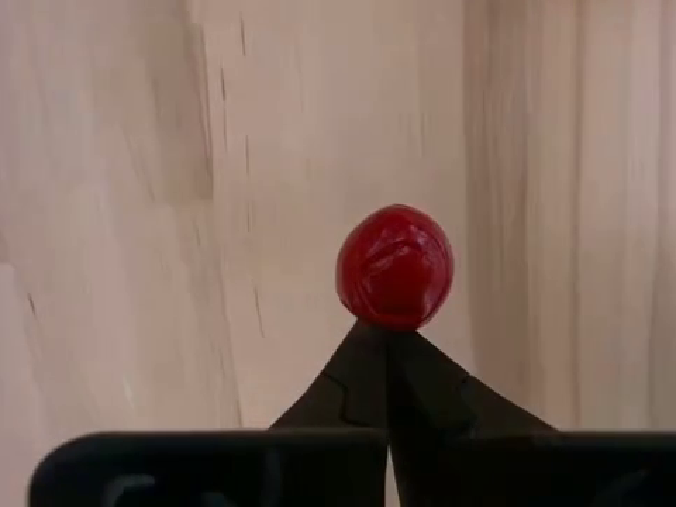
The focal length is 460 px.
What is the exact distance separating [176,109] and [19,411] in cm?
16.0

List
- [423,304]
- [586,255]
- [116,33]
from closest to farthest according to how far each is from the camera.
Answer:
[423,304]
[116,33]
[586,255]

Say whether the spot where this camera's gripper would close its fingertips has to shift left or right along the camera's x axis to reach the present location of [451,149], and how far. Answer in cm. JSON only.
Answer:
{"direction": "right", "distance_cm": 3.8}

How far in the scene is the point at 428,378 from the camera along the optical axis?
0.241 feet

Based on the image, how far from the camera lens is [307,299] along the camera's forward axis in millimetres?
211

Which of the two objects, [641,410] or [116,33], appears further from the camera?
[641,410]

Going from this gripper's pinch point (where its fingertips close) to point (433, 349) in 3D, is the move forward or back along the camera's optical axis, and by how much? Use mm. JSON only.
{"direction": "back", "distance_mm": 23}

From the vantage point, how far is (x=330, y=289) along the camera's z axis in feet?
0.691

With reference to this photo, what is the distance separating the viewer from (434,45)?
0.643 ft

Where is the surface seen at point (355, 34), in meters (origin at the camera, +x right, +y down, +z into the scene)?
(0.008, -0.094, 0.194)

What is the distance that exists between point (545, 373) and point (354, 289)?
0.559ft

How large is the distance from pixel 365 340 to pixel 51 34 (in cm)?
19.3

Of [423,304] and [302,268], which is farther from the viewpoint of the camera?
[302,268]

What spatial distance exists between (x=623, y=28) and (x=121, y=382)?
0.279 m

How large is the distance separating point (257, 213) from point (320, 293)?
0.152ft

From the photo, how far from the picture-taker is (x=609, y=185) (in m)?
0.208

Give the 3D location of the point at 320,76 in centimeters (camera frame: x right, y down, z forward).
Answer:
(-0.8, -7.6, 19.6)

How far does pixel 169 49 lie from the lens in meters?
0.193

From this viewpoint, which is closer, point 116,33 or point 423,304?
point 423,304

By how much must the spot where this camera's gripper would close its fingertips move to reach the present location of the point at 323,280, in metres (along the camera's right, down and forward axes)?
(-0.019, -0.007, 0.101)

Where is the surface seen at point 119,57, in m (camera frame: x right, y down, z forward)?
(-0.092, -0.083, 0.192)

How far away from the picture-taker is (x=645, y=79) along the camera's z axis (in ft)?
0.661

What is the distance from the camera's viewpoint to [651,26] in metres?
0.198

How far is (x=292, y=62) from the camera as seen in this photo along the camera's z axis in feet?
0.640

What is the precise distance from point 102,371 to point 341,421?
192mm

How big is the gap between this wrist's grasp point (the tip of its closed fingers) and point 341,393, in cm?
4.3

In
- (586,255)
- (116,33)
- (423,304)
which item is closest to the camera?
(423,304)
